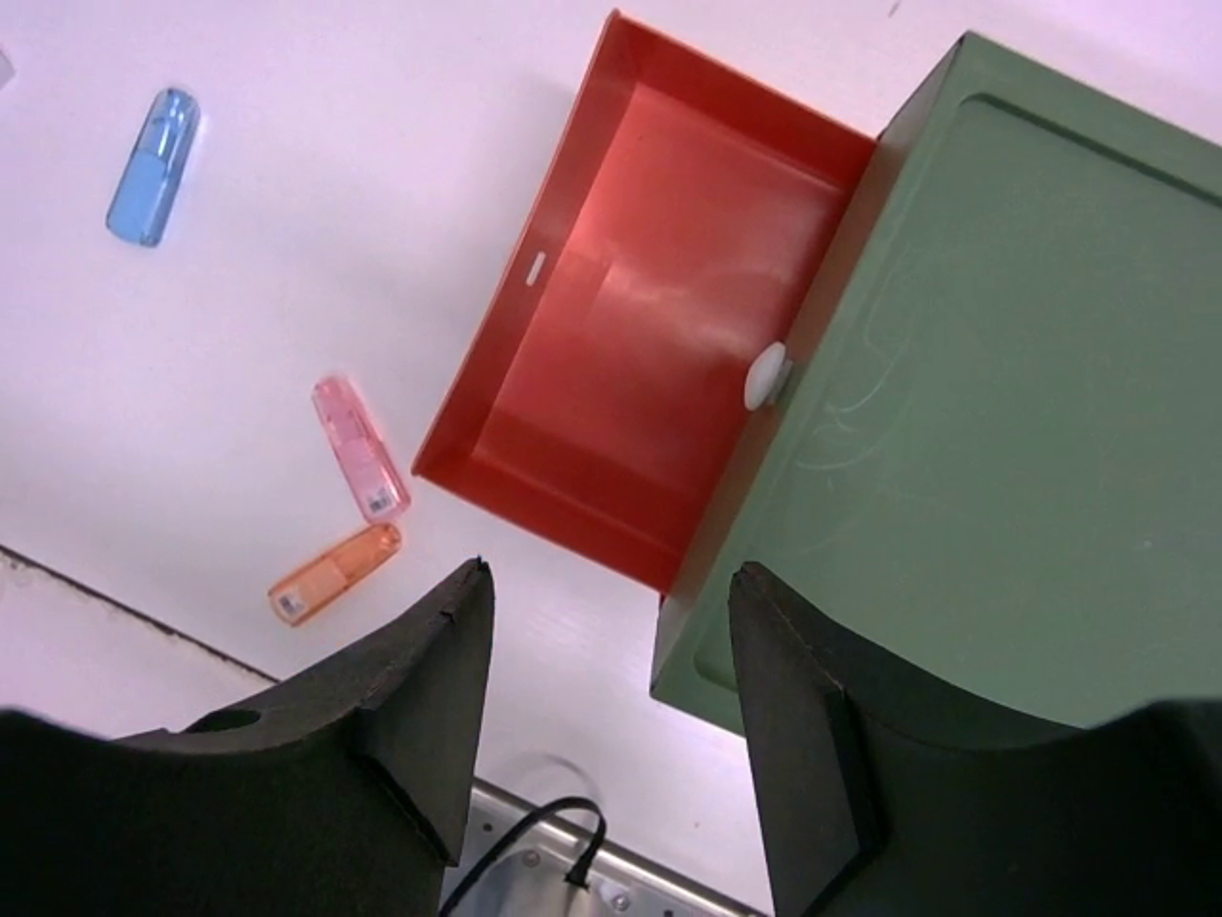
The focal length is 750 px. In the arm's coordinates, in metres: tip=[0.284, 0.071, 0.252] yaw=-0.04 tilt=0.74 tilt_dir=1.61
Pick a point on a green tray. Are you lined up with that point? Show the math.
Green tray: at (982, 478)
Where the gripper would land if it went straight down: (648, 463)
Gap right in the image ≈ 0.092 m
Gap up in the image ≈ 0.013 m
Image right, in the arm's axes = (cos(yaw), sin(yaw)) = (cos(-0.04), sin(-0.04)) = (0.999, -0.040)
Image up, in the arm's axes = (-sin(yaw), cos(yaw)) = (0.040, 0.999)
Move = gap right × image right + gap up × image up = 0.092 × (0.999, -0.040) + 0.013 × (0.040, 0.999) = (0.092, 0.009) m
New position = tip + move = (0.284, 0.071) + (0.092, 0.009) = (0.376, 0.080) m
Distance to move = √(0.092² + 0.009²) = 0.092 m
Lined up (within 0.02 m)? 0.092 ≥ 0.02, so no
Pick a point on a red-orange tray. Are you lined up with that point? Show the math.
Red-orange tray: at (694, 199)
Where the gripper would land if it went straight down: (648, 463)
Gap right in the image ≈ 0.020 m
Gap up in the image ≈ 0.115 m
Image right, in the arm's axes = (cos(yaw), sin(yaw)) = (cos(-0.04), sin(-0.04)) = (0.999, -0.040)
Image up, in the arm's axes = (-sin(yaw), cos(yaw)) = (0.040, 0.999)
Move = gap right × image right + gap up × image up = 0.020 × (0.999, -0.040) + 0.115 × (0.040, 0.999) = (0.025, 0.114) m
New position = tip + move = (0.284, 0.071) + (0.025, 0.114) = (0.309, 0.185) m
Distance to move = √(0.025² + 0.114²) = 0.117 m
Lined up (within 0.02 m)? 0.117 ≥ 0.02, so no
